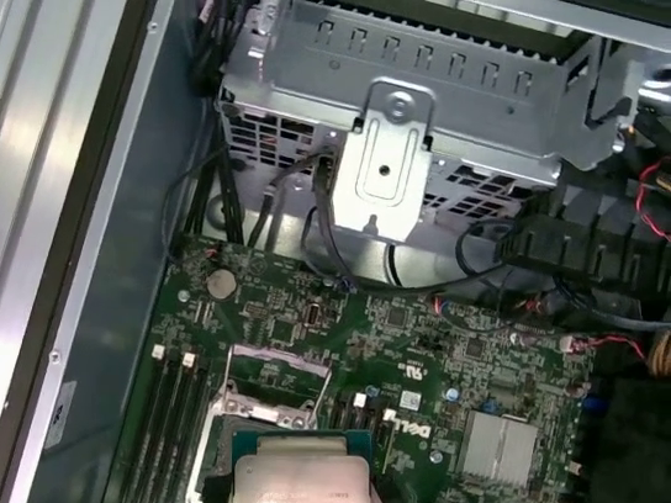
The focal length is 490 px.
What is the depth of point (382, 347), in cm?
33.7
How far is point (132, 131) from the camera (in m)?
0.19
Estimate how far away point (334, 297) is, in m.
0.34
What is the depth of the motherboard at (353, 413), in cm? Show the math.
Actual span ≈ 30.1 cm
Endpoints: (137, 383), (573, 444)
Apparent span = sqrt((573 - 137)^2 + (444 - 383)^2) = 440 px
Distance from the camera = focal length * actual span / apparent span = 490 * 30.1 / 440 = 33.5 cm
